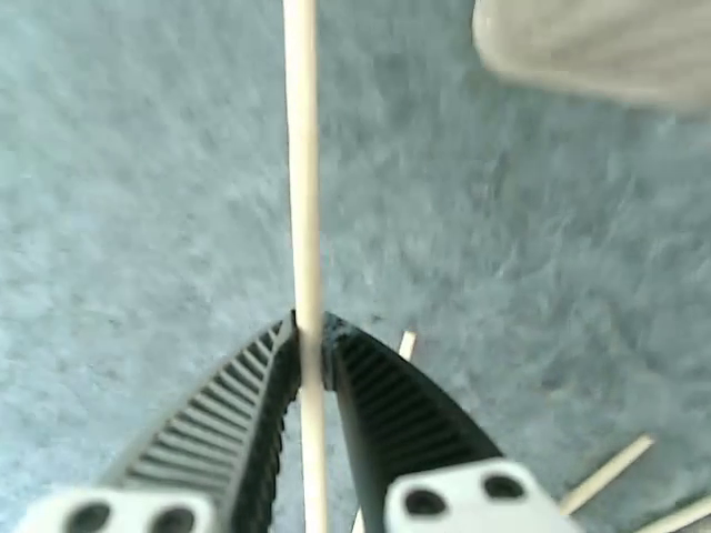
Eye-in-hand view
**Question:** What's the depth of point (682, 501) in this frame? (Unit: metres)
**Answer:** That's 0.209 metres.

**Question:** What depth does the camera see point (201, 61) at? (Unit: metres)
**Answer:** That's 0.169 metres.

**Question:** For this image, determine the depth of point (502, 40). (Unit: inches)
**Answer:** Roughly 6.2 inches from the viewpoint.

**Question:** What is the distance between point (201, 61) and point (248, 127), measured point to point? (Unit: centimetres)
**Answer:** Around 2.5 centimetres, point to point.

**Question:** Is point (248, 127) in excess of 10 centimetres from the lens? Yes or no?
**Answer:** yes

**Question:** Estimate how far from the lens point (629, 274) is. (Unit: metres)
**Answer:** Approximately 0.183 metres.

